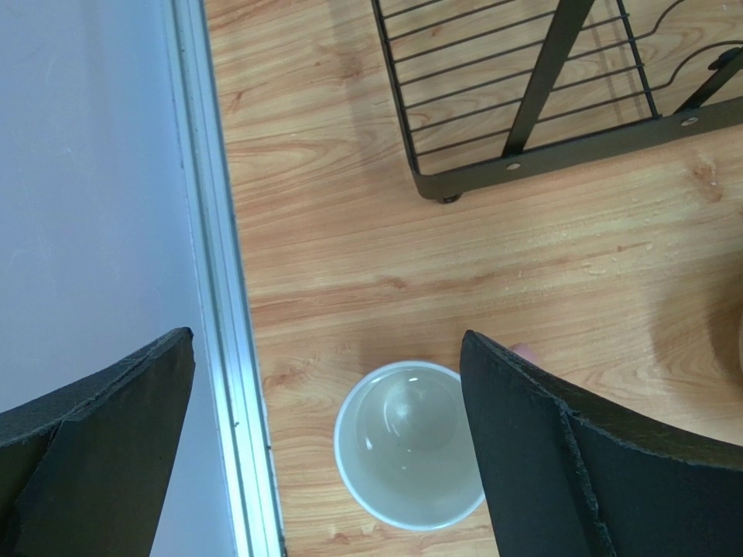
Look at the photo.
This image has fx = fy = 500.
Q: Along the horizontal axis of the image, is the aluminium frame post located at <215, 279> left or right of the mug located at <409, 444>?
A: Left.
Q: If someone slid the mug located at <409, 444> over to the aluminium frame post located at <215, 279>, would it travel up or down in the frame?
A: Up.
